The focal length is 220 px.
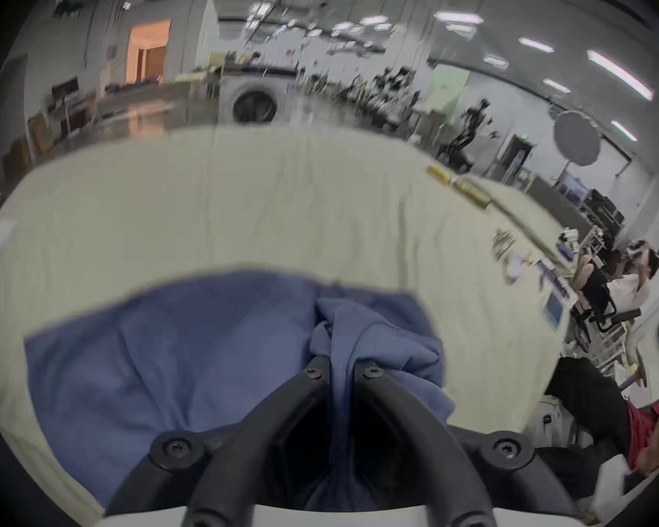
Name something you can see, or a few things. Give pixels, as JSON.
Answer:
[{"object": "blue shirt", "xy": [174, 359]}]

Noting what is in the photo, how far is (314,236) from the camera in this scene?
0.35 metres

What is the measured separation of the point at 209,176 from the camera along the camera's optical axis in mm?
392

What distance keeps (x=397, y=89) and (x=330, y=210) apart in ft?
16.52

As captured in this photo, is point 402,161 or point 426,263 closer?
point 426,263

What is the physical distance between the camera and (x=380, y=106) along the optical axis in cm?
393.1

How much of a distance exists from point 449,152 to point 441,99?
188.2cm

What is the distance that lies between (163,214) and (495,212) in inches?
42.14

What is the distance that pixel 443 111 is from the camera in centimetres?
390.9

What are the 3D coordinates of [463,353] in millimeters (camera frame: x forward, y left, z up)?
(266, -189, -130)

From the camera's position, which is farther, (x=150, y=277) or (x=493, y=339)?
(x=493, y=339)

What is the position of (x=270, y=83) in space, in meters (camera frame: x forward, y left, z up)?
(1.318, 0.473, 1.375)

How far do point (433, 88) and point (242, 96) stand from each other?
200.87 inches

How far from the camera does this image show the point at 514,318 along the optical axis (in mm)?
339

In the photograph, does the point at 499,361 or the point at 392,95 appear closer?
the point at 499,361

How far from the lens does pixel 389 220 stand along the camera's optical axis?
0.44 metres

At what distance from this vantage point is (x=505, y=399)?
0.22 meters

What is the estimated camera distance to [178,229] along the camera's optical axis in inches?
11.27
